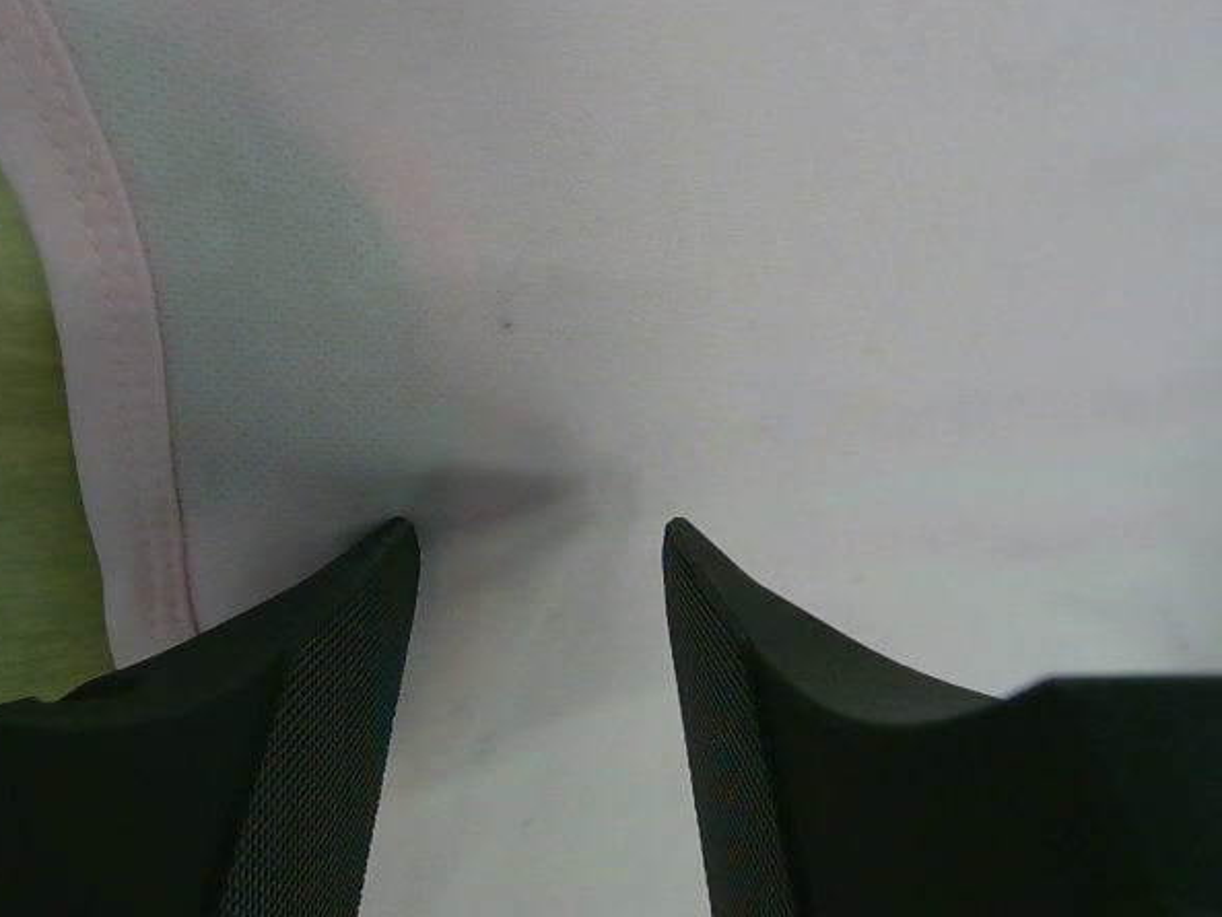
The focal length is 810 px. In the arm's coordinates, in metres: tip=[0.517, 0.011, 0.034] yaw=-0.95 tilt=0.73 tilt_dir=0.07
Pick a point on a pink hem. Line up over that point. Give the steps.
Pink hem: pixel (1, 52)
Spot straight below the gripper: (503, 506)
Error right in the image ≈ -0.072 m
Error up in the image ≈ 0.080 m
Image right, in the arm's axes = (cos(yaw), sin(yaw)) = (cos(-0.95), sin(-0.95)) = (0.582, -0.813)
Image up, in the arm's axes = (-sin(yaw), cos(yaw)) = (0.813, 0.582)
Move = error right × image right + error up × image up = -0.072 × (0.582, -0.813) + 0.080 × (0.813, 0.582) = (0.023, 0.105) m
Target = tip + move = (0.517, 0.011) + (0.023, 0.105) = (0.540, 0.116) m
Length of the move = √(0.023² + 0.105²) = 0.107 m
Lined up before moving (within 0.02 m)? 0.107 ≥ 0.02, so no
